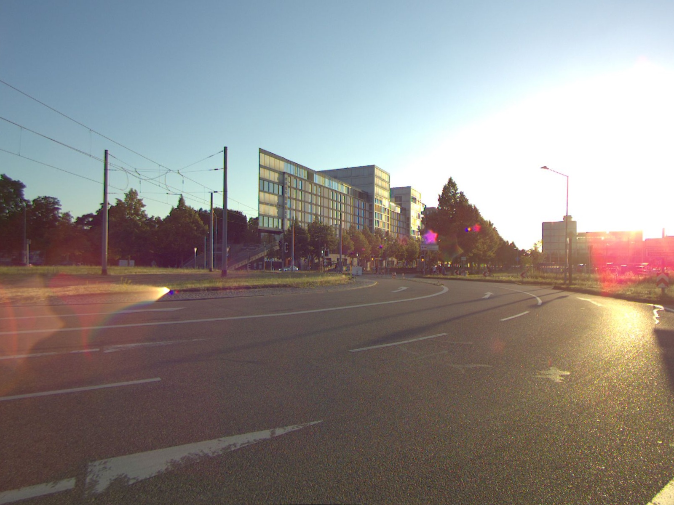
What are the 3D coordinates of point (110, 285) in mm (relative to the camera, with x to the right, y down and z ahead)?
(-9251, 1291, 16520)

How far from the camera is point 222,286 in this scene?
1654cm

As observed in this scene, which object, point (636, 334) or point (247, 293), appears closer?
point (636, 334)

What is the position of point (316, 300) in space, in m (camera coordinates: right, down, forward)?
(-0.65, 1.49, 13.40)

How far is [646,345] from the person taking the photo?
764cm

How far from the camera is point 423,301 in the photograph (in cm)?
1402

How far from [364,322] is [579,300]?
11.5m

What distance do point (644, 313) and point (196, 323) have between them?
1294cm

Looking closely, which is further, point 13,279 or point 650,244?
point 650,244

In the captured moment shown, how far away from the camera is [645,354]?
6939 millimetres

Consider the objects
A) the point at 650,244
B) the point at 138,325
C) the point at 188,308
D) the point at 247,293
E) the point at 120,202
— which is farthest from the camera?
the point at 120,202

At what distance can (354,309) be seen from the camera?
1136 cm

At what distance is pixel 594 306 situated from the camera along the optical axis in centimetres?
1433

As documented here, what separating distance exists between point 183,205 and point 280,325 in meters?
68.0

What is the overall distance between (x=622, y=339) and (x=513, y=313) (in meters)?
3.44

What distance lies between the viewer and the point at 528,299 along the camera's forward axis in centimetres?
1641

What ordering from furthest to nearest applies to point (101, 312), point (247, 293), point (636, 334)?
point (247, 293), point (101, 312), point (636, 334)

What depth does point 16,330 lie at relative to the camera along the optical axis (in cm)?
731

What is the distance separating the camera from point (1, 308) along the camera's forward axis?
9835 mm

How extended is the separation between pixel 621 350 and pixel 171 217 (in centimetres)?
7251

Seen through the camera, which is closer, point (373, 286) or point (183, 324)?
point (183, 324)

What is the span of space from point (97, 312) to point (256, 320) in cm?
392

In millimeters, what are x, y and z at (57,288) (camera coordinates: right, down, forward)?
(-10207, 1258, 14668)
